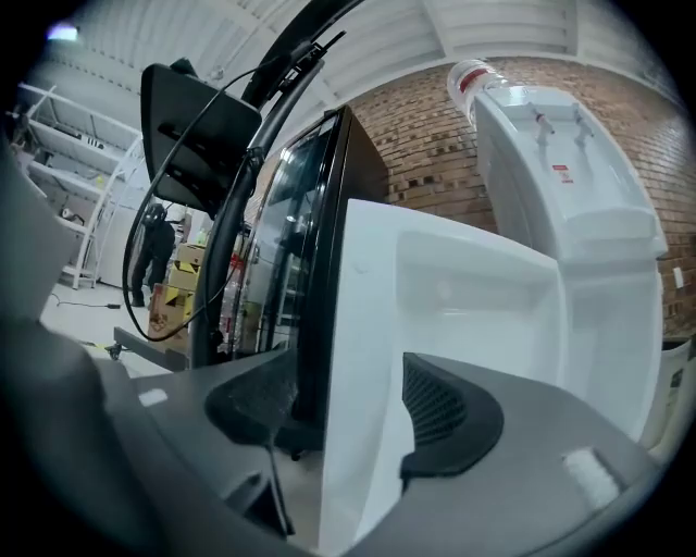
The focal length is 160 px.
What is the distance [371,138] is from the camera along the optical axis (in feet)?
2.995

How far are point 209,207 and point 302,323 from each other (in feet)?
1.429

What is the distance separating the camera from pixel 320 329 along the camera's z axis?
29.8cm

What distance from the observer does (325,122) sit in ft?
1.568

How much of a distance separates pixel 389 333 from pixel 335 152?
46.6 centimetres

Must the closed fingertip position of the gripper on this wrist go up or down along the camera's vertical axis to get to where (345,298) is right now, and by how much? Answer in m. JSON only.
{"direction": "up", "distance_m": 0.040}

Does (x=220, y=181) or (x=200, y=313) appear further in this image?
(x=220, y=181)

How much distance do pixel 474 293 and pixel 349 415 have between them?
0.444 feet

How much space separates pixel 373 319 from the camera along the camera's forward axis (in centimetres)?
8.7

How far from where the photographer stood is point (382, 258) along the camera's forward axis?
0.305ft

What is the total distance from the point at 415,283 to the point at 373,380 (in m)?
0.074

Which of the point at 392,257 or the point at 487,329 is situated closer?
the point at 392,257

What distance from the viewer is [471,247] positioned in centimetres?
10.2

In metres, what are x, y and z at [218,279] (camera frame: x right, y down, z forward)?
(-0.222, 0.007, 0.236)

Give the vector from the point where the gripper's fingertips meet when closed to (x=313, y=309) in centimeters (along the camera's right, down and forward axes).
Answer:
(-5.7, 0.9, 18.3)

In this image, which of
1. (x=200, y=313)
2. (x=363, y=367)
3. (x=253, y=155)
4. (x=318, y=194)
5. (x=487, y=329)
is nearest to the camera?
(x=363, y=367)

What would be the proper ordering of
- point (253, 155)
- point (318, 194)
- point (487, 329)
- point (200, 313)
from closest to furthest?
point (487, 329) → point (200, 313) → point (253, 155) → point (318, 194)

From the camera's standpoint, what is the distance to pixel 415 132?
0.733m

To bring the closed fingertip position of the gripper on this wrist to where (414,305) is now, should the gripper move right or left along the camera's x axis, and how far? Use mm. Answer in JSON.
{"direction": "right", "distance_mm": 58}

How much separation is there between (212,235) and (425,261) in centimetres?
32.6

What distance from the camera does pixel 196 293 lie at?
0.214 meters

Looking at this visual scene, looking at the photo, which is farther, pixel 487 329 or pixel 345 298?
pixel 487 329

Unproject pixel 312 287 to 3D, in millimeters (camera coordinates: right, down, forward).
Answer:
(-66, 23, 293)

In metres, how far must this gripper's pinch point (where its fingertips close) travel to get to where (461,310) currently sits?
0.109

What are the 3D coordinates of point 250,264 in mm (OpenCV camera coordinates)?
(-324, -33, 495)

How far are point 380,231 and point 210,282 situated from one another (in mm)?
283

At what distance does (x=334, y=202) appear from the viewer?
0.363m
